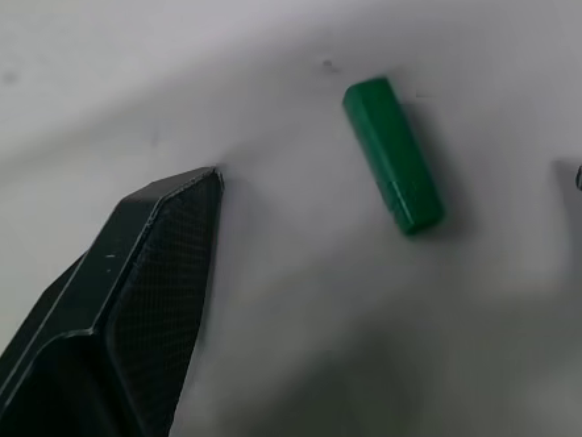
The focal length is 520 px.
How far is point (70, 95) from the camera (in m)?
0.114
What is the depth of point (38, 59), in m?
0.118
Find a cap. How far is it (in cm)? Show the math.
Pixel: (394, 157)
Edge pixels: (362, 82), (426, 230)
Span in pixels = √((426 − 362)² + (230 − 82)²) = 161 px
Physical span ≈ 3.4 cm
Distance = focal length × physical span / span in pixels = 520 × 3.4 / 161 = 11.0 cm
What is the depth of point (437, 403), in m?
0.091
